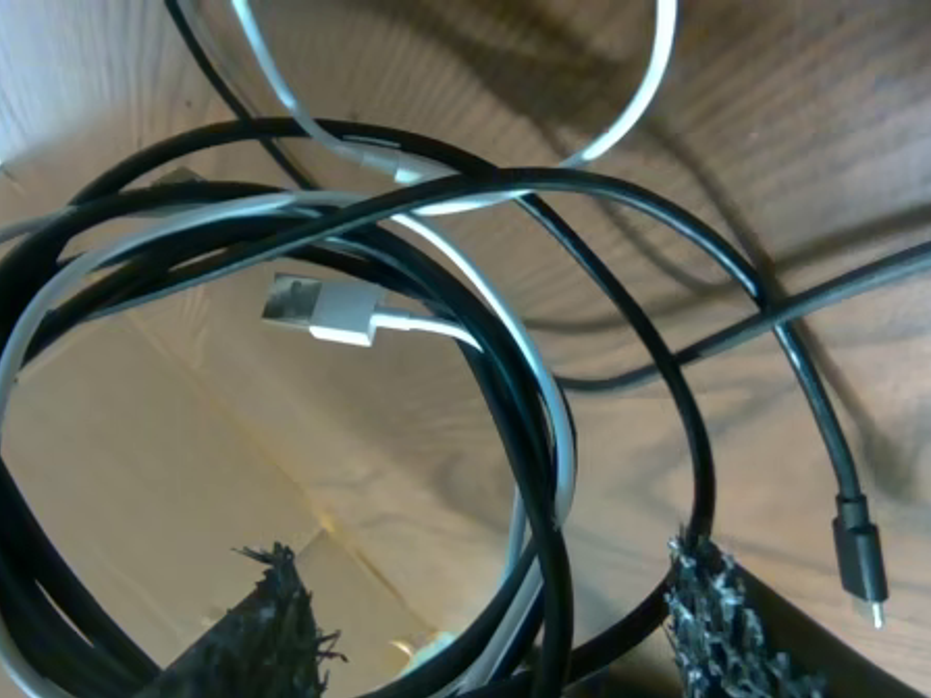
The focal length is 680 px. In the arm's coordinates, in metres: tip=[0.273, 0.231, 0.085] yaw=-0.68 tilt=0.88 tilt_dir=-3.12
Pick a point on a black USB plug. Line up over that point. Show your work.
Black USB plug: pixel (861, 568)
Spot straight below the gripper: (802, 256)
Error right in the image ≈ 0.051 m
Error up in the image ≈ -0.071 m
Image right, in the arm's axes = (cos(yaw), sin(yaw)) = (cos(-0.68), sin(-0.68)) = (0.778, -0.629)
Image up, in the arm's axes = (-sin(yaw), cos(yaw)) = (0.629, 0.778)
Move = error right × image right + error up × image up = 0.051 × (0.778, -0.629) + (-0.071) × (0.629, 0.778) = (-0.005, -0.087) m
New position = tip + move = (0.273, 0.231) + (-0.005, -0.087) = (0.268, 0.144) m
Length of the move = √((-0.005)² + (-0.087)²) = 0.087 m
Lined up to begin with (within 0.02 m)? 0.087 ≥ 0.02, so no
